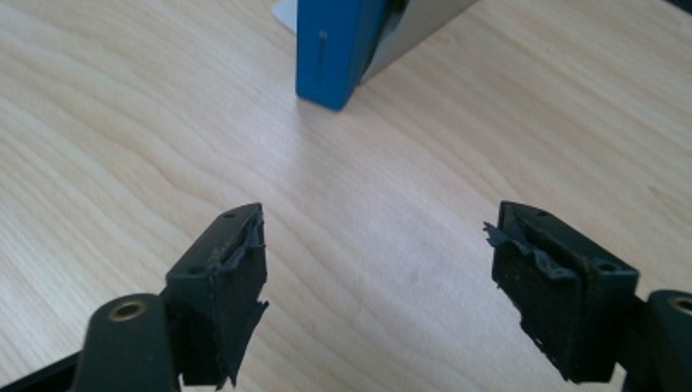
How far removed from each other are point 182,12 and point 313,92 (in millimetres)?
104

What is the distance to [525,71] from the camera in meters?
0.251

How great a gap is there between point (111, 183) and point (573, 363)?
7.71 inches

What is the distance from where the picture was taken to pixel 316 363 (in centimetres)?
15.9

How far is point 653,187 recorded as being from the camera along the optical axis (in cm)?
22.1

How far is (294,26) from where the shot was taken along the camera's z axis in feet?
0.786

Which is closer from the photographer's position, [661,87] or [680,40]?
[661,87]

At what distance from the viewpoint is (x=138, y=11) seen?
0.231 metres

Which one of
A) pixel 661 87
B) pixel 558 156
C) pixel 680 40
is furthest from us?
pixel 680 40

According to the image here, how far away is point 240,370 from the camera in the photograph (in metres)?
0.154

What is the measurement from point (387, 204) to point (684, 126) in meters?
0.216

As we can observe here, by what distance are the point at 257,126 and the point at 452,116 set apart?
0.115 metres

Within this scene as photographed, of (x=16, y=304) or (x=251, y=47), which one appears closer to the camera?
(x=16, y=304)

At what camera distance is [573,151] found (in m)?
0.226

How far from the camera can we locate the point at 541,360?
17.1 cm

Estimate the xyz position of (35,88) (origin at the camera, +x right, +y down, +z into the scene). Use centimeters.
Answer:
(-16.4, -5.7, 19.9)

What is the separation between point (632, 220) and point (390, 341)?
0.157 m

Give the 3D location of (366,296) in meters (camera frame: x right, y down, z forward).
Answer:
(0.010, 0.047, 0.174)

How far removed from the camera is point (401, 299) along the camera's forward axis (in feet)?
0.576

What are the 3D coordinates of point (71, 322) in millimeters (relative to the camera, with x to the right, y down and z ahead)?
(-113, 52, 154)

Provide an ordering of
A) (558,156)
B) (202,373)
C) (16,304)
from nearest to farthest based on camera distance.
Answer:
(202,373) < (16,304) < (558,156)

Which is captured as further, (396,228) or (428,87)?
(428,87)

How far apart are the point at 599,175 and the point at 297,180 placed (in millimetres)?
177
